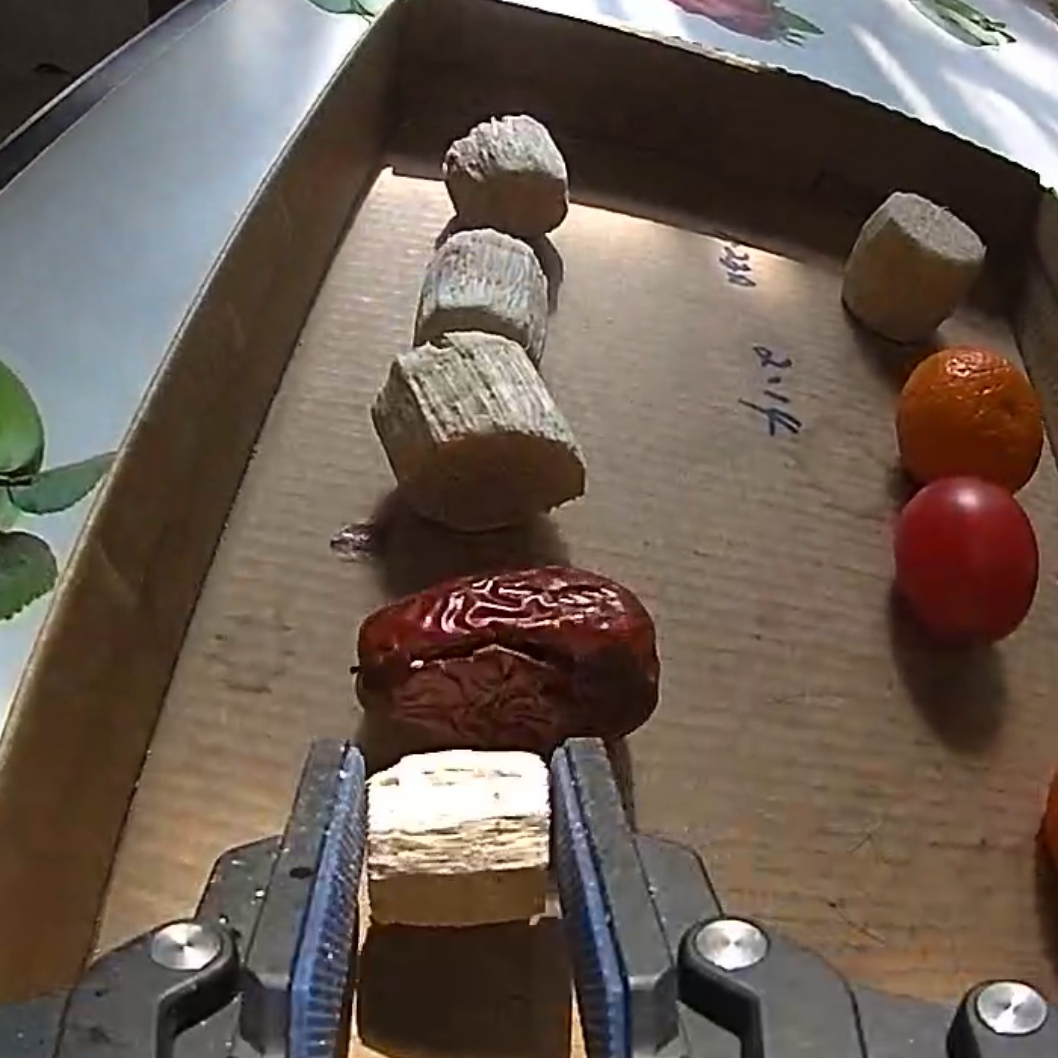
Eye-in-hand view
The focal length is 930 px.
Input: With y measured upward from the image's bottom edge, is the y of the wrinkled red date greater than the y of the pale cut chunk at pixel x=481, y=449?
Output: no
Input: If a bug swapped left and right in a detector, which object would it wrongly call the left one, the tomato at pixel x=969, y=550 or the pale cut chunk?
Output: the tomato
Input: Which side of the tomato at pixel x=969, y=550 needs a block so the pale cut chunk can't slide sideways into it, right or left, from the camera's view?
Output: left
